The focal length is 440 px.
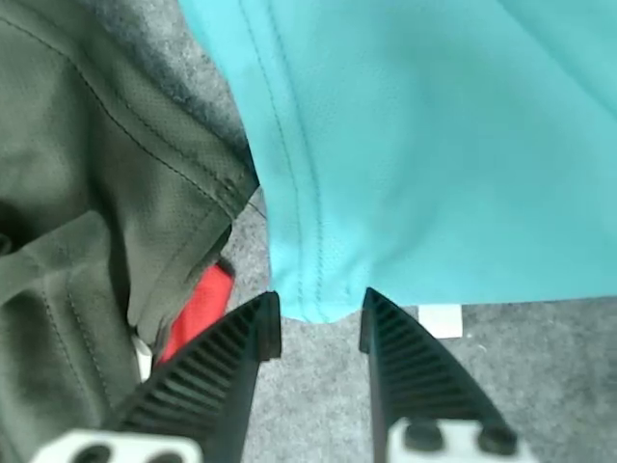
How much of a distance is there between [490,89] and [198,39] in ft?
0.291

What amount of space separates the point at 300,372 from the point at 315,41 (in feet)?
0.376

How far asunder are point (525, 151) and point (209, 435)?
0.381 ft

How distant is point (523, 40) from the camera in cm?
13.0

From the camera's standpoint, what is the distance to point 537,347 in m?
0.167

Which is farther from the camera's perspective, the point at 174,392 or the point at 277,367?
the point at 277,367

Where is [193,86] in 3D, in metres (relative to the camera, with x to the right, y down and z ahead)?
(-0.033, -0.044, 0.138)

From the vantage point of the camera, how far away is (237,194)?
0.143 m

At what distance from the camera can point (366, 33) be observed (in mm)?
129

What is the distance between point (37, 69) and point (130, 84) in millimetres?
25

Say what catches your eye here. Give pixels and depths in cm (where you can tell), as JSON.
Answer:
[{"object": "small white label", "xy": [441, 319], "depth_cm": 15.9}, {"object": "dark olive garment", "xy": [88, 193]}]

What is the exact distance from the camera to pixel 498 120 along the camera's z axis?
5.20 inches

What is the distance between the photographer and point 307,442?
177 mm

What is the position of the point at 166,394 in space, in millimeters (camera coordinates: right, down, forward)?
(-27, 33, 89)

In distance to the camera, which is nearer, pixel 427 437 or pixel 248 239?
pixel 427 437

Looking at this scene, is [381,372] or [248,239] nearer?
[381,372]

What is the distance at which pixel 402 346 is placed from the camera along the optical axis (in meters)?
0.101

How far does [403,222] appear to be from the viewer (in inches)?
5.58
